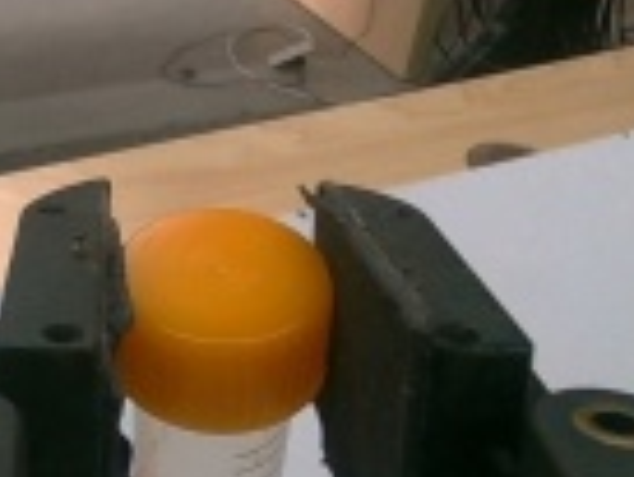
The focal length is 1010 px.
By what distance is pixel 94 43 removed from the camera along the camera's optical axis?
6.561 ft

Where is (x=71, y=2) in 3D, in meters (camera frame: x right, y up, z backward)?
(-0.538, 0.518, -2.151)

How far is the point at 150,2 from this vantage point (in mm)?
2204

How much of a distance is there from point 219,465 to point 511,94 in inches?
21.47

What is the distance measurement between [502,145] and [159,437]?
0.490 metres

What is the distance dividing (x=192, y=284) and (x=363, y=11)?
202.9 cm

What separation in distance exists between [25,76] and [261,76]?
1.503 ft

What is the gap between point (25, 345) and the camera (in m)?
0.073

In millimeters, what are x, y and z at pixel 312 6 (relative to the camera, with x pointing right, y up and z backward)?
(-21, 509, -2262)

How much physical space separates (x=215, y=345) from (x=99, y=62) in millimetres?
1932

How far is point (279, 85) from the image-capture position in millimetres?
1972

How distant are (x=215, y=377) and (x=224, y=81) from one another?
1898 mm

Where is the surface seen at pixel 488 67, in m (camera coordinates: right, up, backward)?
(0.268, 0.281, -1.746)

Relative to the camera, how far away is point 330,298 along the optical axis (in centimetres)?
9.7

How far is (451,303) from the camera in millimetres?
84

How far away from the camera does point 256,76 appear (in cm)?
198.3

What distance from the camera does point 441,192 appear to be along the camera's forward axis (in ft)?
1.576

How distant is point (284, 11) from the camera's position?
2265 millimetres
